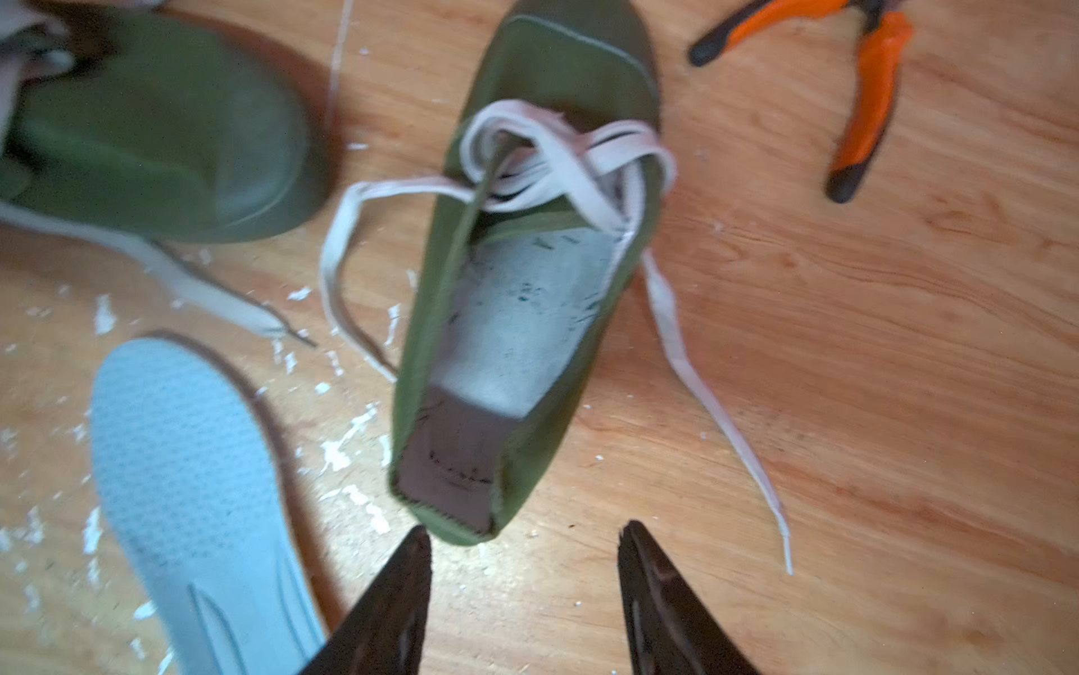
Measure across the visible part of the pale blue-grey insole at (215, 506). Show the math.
True size ~ 8.7 cm
Endpoints: (114, 535), (280, 488)
Apparent size = sqrt((280 - 114)**2 + (535 - 488)**2) = 173 px
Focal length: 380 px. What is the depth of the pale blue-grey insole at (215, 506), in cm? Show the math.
Depth = focal length * true size / apparent size = 380 * 8.7 / 173 = 19.1 cm
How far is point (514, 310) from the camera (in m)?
0.20
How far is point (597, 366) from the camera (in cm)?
21.7
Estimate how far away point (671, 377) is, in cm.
22.0
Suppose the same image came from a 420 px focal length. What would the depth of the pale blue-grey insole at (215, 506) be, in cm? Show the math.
Depth = focal length * true size / apparent size = 420 * 8.7 / 173 = 21.1 cm
